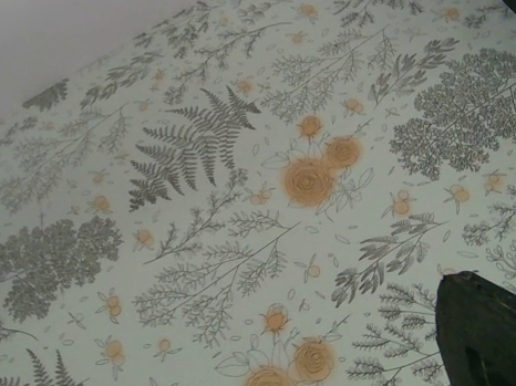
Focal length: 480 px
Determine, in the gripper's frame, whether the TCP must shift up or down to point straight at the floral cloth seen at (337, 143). Down.
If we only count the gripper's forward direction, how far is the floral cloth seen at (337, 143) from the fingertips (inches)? 12.4 in.
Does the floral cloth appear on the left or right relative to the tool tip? Right.
